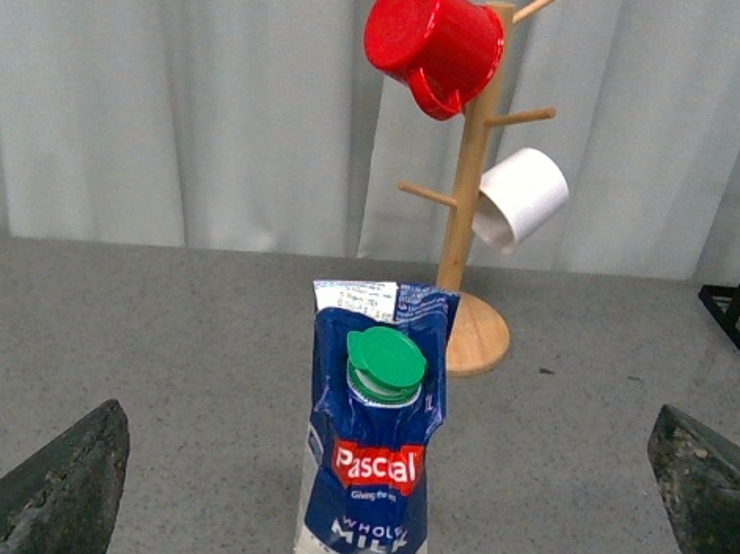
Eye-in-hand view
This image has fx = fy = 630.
The distance separating the red cup from the fingertips is 34.8cm.
